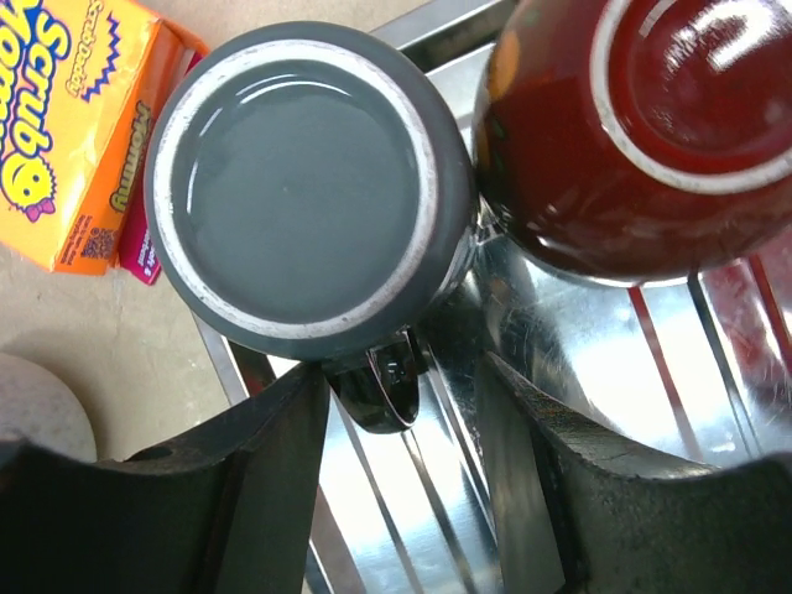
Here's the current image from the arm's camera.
> In this image, is the dark mug at pixel (312, 194) less than 0.11 meters from the tips of the fingers? Return a boolean.
true
